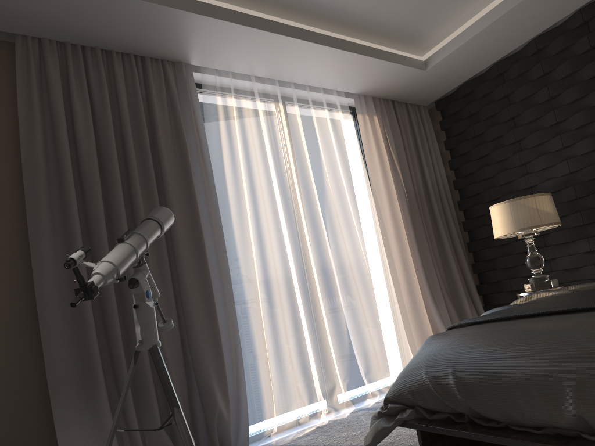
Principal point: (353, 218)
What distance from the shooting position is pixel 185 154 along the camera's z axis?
315 cm

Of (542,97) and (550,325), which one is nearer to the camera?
(550,325)

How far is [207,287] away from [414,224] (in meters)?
2.07

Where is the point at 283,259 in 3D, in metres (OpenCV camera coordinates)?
(-0.49, 0.29, 3.53)

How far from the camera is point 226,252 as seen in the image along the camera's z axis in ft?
10.8

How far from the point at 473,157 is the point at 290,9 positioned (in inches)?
83.8

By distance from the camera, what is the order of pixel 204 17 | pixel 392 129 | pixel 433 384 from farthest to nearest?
pixel 392 129, pixel 204 17, pixel 433 384

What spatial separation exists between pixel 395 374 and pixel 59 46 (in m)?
3.18

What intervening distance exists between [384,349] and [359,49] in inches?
89.7

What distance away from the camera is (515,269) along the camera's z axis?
14.2 ft

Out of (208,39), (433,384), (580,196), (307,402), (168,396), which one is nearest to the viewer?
(433,384)

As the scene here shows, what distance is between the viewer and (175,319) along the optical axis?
2.84 meters

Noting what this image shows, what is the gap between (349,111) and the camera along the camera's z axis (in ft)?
14.3

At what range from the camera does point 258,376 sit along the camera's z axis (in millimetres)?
3202

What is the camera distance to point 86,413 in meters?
2.48

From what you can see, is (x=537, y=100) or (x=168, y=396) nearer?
(x=168, y=396)

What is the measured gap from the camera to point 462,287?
446 centimetres

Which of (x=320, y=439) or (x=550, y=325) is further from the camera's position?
(x=320, y=439)

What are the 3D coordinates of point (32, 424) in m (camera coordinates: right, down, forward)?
(-1.55, 0.99, 2.46)

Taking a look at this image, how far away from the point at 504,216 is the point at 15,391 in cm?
296

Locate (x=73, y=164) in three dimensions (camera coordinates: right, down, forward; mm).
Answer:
(-1547, -294, 2822)

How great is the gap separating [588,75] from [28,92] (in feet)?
11.6

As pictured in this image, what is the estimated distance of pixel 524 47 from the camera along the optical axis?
161 inches
